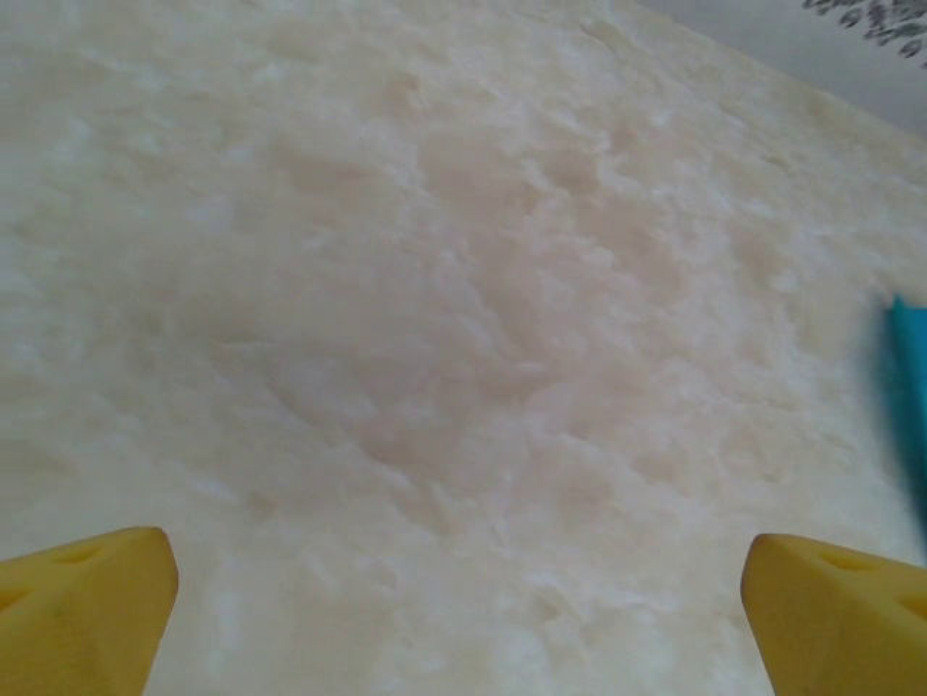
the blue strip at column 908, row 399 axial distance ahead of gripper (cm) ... 23.3
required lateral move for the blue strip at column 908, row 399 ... right
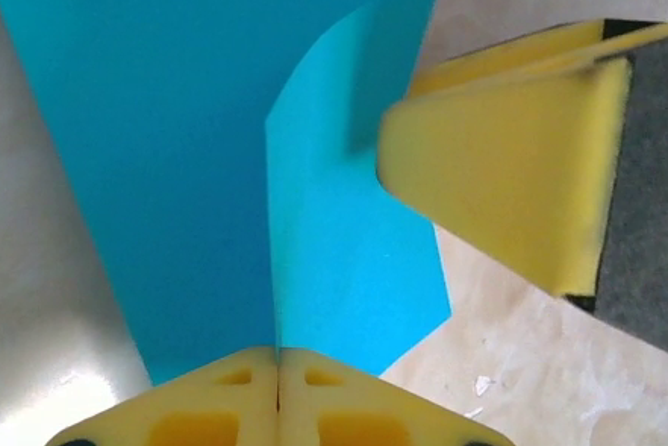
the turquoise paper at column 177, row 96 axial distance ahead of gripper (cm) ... 3.6
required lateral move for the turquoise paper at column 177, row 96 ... left
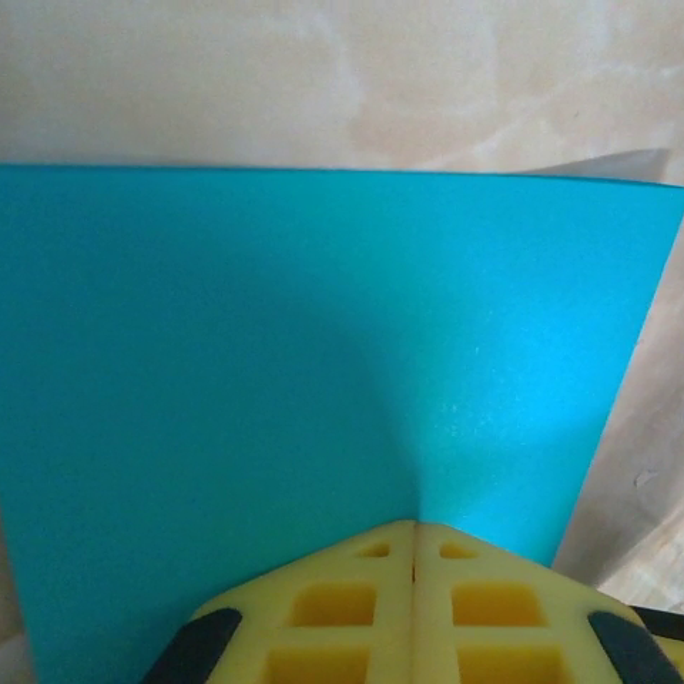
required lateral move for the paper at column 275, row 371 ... left
